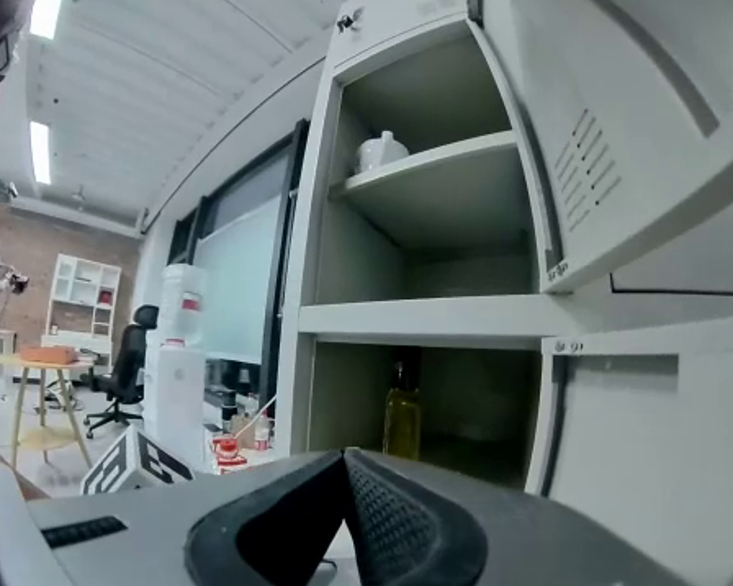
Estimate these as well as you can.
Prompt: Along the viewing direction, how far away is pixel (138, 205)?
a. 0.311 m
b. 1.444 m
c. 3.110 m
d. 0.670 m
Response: c. 3.110 m

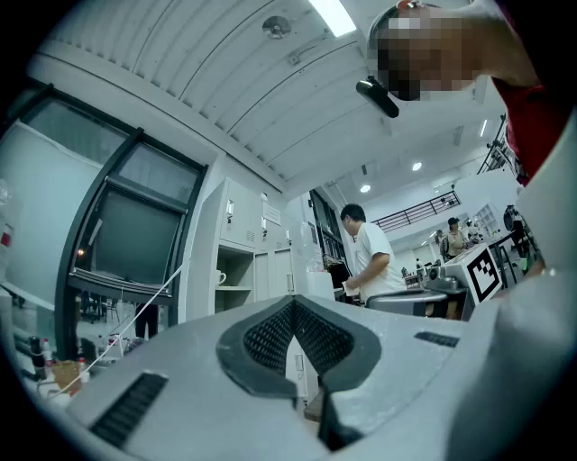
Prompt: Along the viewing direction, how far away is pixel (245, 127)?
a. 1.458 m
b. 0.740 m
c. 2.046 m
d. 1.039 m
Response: a. 1.458 m

